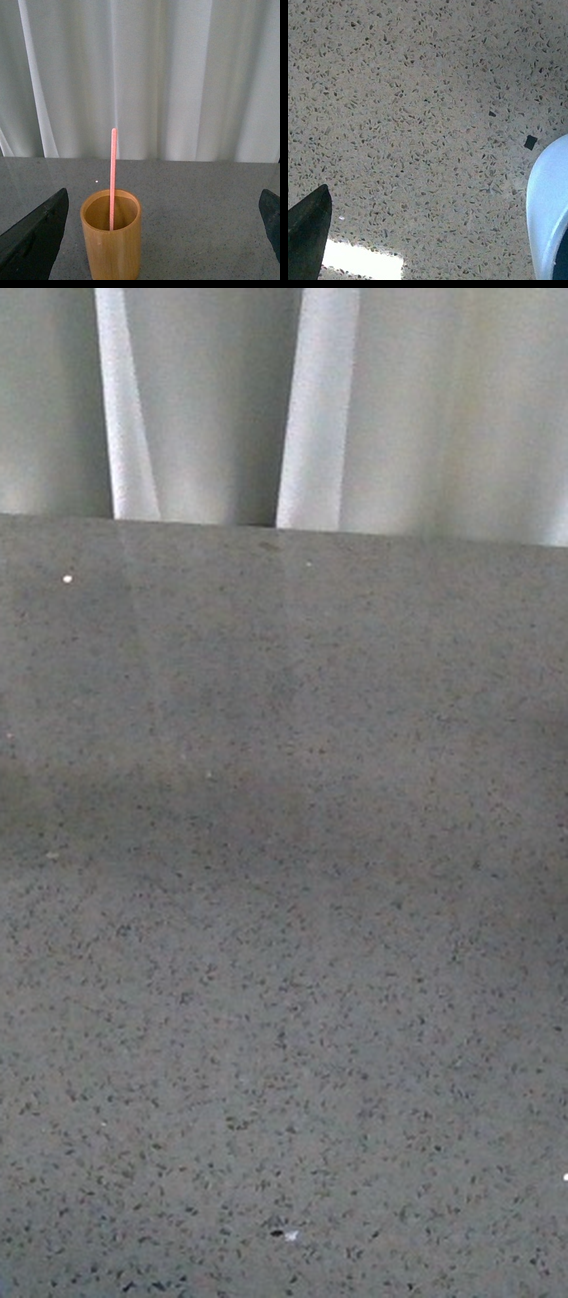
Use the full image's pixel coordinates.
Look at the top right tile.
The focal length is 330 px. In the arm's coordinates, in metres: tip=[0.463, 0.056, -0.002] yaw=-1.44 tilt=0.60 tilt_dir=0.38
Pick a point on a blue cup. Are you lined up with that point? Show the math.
Blue cup: at (558, 198)
Spot straight below the gripper: (471, 174)
Error right in the picture ≈ 0.027 m
Error up in the picture ≈ 0.003 m
Picture right, in the arm's axes = (cos(yaw), sin(yaw)) = (cos(-1.44), sin(-1.44)) = (0.130, -0.991)
Picture up, in the arm's axes = (-sin(yaw), cos(yaw)) = (0.991, 0.130)
Move = error right * picture right + error up * picture up = 0.027 * (0.130, -0.991) + 0.003 * (0.991, 0.130) = (0.006, -0.026) m
Goal = tip + move = (0.463, 0.056) + (0.006, -0.026) = (0.469, 0.030) m
Distance to move = sqrt(0.006^2 + (-0.026)^2) = 0.027 m
Lined up (within 0.02 m)? 0.027 >= 0.02, so no
